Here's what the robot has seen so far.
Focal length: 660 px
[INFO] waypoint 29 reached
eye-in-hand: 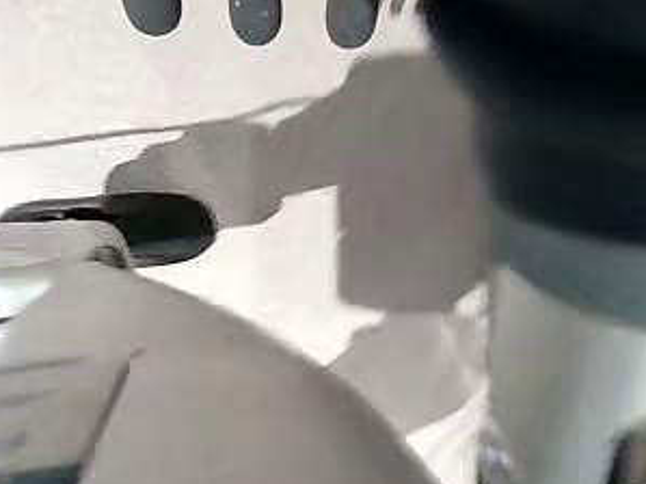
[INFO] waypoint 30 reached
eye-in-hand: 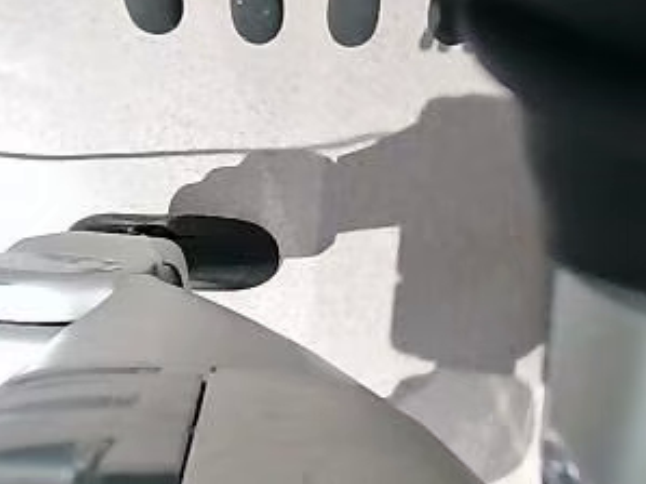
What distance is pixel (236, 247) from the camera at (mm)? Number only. 652
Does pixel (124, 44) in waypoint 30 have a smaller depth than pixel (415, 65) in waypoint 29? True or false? True
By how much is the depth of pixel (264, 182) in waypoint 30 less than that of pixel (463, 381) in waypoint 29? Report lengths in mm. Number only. 108
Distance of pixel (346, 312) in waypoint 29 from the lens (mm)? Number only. 741
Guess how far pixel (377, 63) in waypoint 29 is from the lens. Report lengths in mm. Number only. 726
